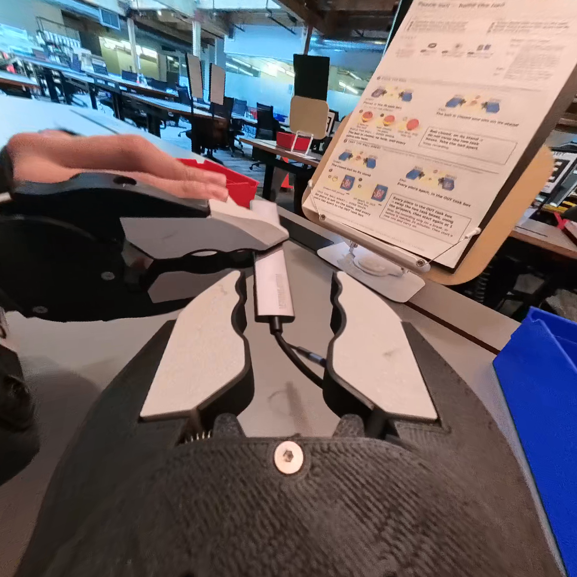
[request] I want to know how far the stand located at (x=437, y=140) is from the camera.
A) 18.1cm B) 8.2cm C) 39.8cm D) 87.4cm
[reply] C
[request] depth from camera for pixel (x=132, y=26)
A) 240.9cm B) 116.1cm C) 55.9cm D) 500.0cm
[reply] D
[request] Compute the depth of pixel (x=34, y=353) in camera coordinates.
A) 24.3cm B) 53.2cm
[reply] A
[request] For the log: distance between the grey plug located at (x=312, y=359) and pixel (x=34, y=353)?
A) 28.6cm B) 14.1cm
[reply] A
